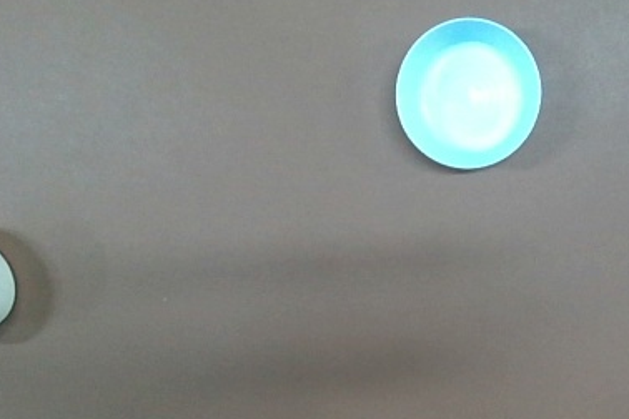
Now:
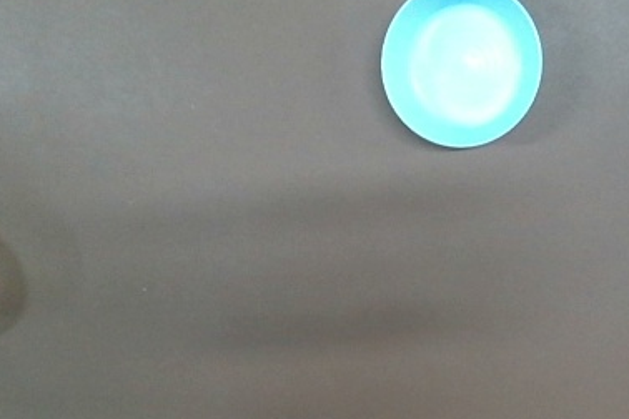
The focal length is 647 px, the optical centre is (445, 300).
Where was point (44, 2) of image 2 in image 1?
[89, 34]
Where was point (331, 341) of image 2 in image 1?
[340, 351]
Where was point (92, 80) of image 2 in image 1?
[128, 104]
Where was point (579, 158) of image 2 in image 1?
[575, 182]
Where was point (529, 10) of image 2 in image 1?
[530, 48]
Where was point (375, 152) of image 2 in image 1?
[386, 174]
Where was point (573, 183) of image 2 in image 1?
[568, 205]
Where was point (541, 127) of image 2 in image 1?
[540, 153]
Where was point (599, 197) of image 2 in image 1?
[593, 218]
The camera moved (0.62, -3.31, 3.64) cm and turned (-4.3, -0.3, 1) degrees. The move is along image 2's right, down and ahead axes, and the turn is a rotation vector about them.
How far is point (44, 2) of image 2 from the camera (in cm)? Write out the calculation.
Same point in image 1: (89, 34)
Lens distortion: small
With the camera's turn undone = (89, 34) rotated by (4.3, 0.3, -1) degrees = (76, -17)
Shift in x = 76 - 44 = 32 px
Pixels from centre = 76 - 445 = -369 px
Depth = (focal length * move right - pixels from centre * move ahead) / shift = (647 * 0.62 - (-369) * 3.64) / 32 = (401.14 - (-1343.16)) / 32 = 1744.3 / 32 = 54.5 cm
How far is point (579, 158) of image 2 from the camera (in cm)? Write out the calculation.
Same point in image 1: (575, 182)
Lens distortion: small
With the camera's turn undone = (575, 182) rotated by (4.3, 0.3, -1) degrees = (578, 129)
Shift in y = 129 - 158 = -29 px
Pixels from centre = 129 - 300 = -171 px
Depth = (focal length * move down - pixels from centre * move ahead) / shift = (647 * (-3.31) - (-171) * 3.64) / (-29) = (-2141.57 - (-622.44)) / (-29) = -1519.13 / (-29) = 52.4 cm
